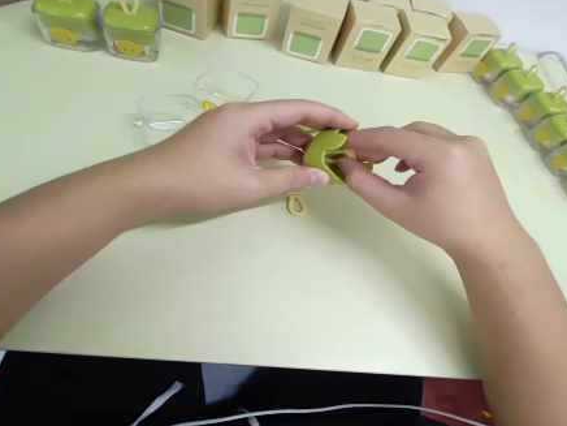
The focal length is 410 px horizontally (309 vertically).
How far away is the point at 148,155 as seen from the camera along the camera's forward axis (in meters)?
0.25

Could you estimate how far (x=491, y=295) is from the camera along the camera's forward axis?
0.24m

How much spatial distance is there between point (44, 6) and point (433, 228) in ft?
1.26

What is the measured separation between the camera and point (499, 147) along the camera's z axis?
44.4cm

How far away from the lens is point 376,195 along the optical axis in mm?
264

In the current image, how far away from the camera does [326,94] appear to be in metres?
0.43

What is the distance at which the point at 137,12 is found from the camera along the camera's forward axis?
1.249ft

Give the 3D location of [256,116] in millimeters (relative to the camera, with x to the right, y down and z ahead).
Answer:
(-14, -74, 252)

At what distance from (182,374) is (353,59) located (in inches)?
19.67

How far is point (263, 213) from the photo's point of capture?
0.34 meters

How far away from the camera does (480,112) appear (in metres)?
0.47

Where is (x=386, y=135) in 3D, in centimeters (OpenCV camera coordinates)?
(6.4, -6.2, 24.9)

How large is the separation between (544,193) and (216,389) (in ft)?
1.65

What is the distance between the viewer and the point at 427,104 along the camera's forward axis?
459mm

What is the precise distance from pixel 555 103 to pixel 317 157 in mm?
351

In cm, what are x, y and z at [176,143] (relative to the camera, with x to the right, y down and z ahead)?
(-6.0, -5.3, 25.3)
